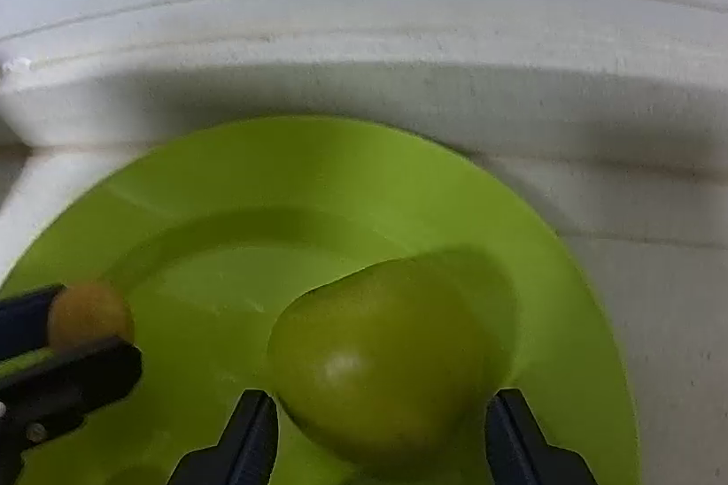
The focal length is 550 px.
Does the yellow-green fruit at (380, 359) have a width below 11 centimetres? Format: JSON
=> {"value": true}
I need the yellow-green fruit at (380, 359) at the yellowish fruit at (89, 311). Do I move it left or right in the picture? Format: JSON
=> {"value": "left"}
